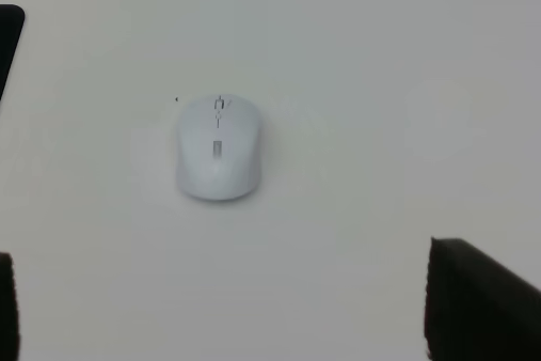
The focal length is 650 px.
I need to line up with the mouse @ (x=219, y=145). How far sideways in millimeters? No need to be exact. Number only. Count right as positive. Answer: +19
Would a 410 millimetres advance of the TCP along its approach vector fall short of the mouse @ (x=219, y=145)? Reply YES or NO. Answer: NO
